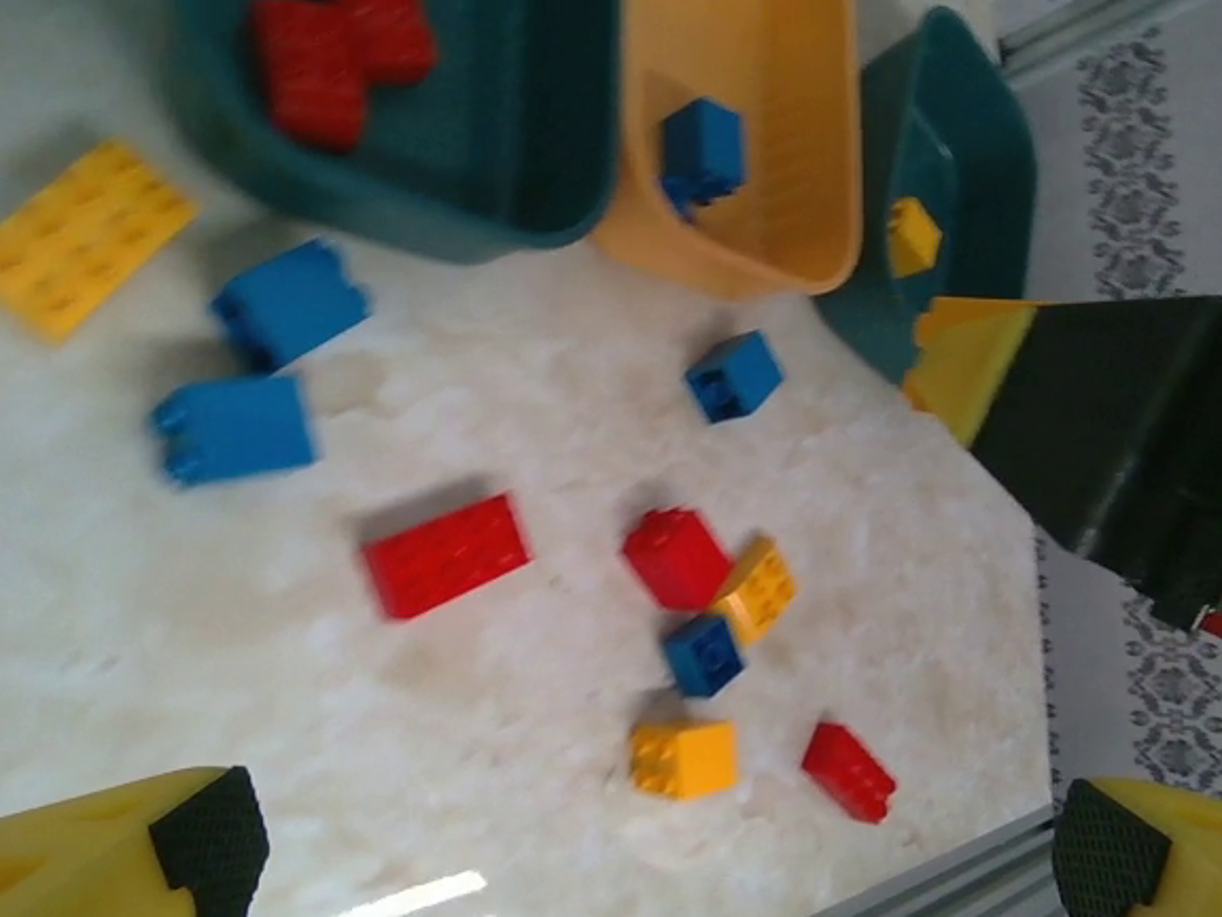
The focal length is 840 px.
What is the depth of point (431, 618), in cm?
34.1
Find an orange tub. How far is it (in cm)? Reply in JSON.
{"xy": [773, 56], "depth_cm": 49.9}
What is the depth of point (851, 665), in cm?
52.2
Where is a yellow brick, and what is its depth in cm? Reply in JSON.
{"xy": [83, 236], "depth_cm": 25.5}
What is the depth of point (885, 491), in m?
0.564
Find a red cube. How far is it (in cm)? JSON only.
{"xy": [673, 550], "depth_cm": 38.9}
